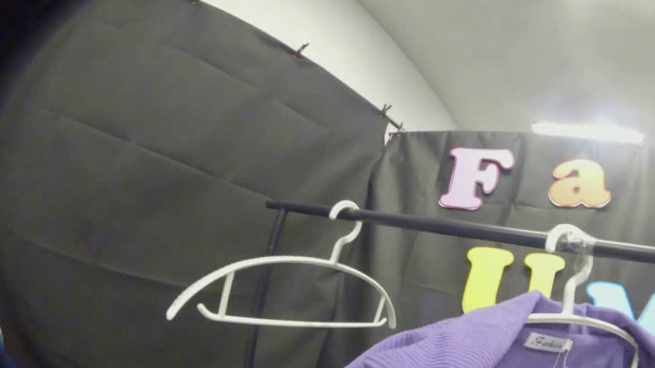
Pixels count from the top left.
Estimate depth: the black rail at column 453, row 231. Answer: The camera is 29 cm from the black rail at column 453, row 231.
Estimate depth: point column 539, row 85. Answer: The camera is 199 cm from point column 539, row 85.
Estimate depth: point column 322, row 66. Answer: The camera is 154 cm from point column 322, row 66.
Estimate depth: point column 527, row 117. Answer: The camera is 251 cm from point column 527, row 117.
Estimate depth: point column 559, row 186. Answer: The camera is 83 cm from point column 559, row 186.
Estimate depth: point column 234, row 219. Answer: The camera is 95 cm from point column 234, row 219.
